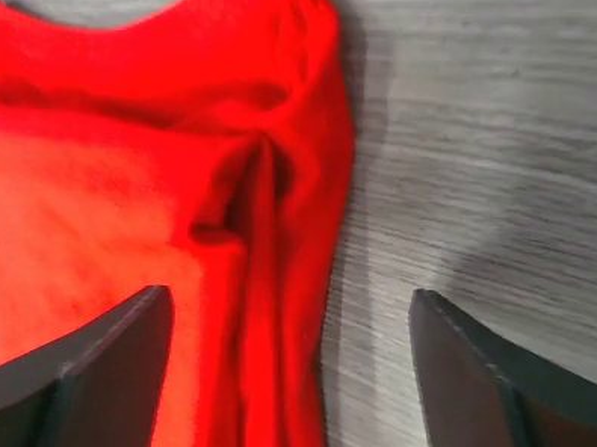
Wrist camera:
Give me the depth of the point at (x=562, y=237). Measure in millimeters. 132
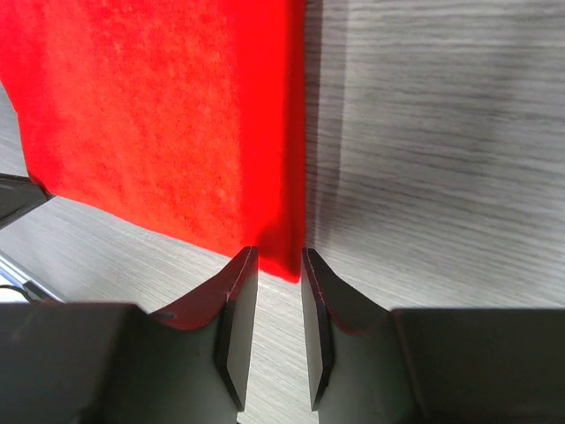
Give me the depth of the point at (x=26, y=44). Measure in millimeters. 190
